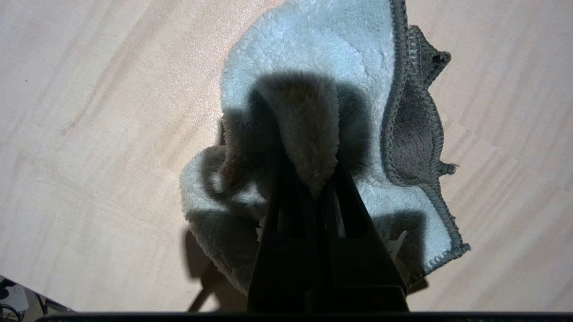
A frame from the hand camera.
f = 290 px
The distance of the surface at (70, 289) from the surface at (224, 257) is about 11.1 cm.
The distance of the surface at (427, 32) from the surface at (186, 145) is about 13.7 cm.
The distance of the surface at (114, 258) from the surface at (227, 23) is about 14.2 cm.
Measured from the camera, the surface at (70, 289) is 16.5 cm away.
The surface at (227, 23) has a depth from the camera of 14.3 cm.
The scene depth at the surface at (224, 257) is 12.4 cm.
